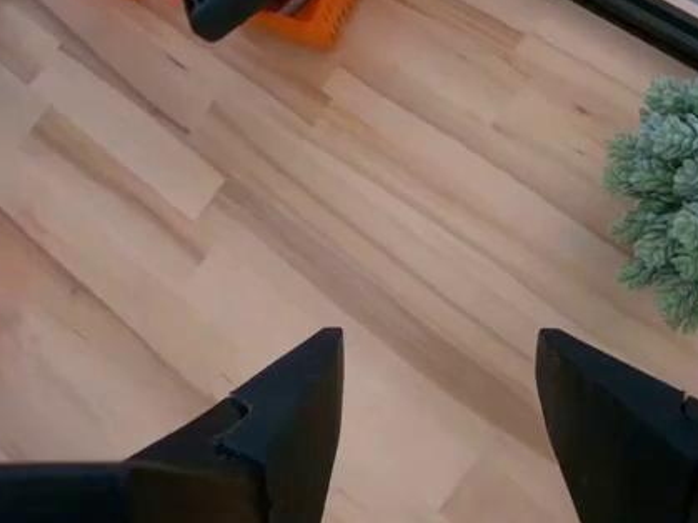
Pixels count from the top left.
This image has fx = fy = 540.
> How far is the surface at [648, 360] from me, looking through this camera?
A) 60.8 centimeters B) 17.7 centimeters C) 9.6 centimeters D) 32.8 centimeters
D) 32.8 centimeters
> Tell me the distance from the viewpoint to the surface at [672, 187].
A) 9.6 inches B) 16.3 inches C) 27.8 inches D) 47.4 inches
A) 9.6 inches
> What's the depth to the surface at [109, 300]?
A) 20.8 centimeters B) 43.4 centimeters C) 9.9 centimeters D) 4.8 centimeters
B) 43.4 centimeters
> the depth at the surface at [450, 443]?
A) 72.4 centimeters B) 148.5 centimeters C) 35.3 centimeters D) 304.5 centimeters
C) 35.3 centimeters
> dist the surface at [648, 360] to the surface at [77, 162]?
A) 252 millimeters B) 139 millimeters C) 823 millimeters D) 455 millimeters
D) 455 millimeters
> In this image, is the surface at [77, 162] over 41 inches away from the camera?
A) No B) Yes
A) No
